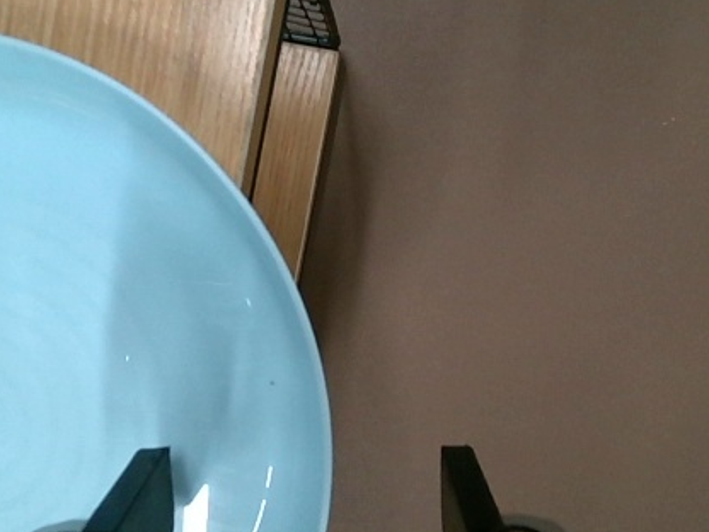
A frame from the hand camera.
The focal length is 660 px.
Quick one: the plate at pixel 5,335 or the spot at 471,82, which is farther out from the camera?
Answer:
the spot at 471,82
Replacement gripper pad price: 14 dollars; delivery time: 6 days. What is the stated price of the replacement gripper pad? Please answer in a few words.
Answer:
14 dollars
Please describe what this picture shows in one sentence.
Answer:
The picture shows part of a glossy light blue plate beside a wooden object with a black mesh part, on a plain brown surface, with two dark gripper fingers at the bottom edge.
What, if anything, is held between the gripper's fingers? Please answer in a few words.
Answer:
Nothing appears to be held.
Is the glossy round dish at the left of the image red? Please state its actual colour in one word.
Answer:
Blue
